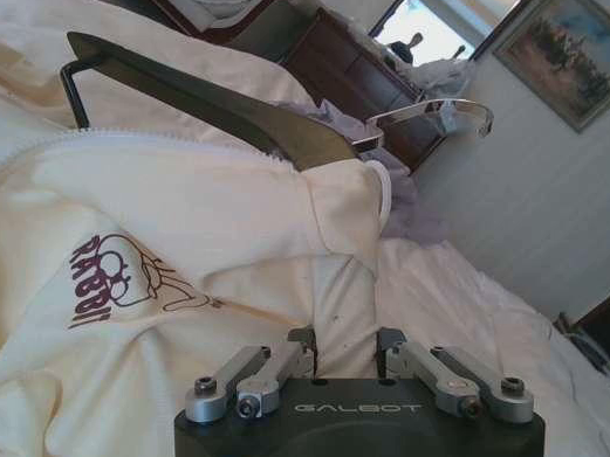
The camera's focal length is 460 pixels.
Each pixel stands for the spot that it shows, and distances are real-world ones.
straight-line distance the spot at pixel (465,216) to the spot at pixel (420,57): 3.8 feet
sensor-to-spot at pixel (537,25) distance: 9.6 feet
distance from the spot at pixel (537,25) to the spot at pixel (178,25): 7.6 feet
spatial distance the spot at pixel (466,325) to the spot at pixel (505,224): 8.4 feet
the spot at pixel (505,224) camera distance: 10.6 feet
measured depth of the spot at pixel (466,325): 3.1 feet
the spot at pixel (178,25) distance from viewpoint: 9.8 feet
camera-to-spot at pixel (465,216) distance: 10.9 feet
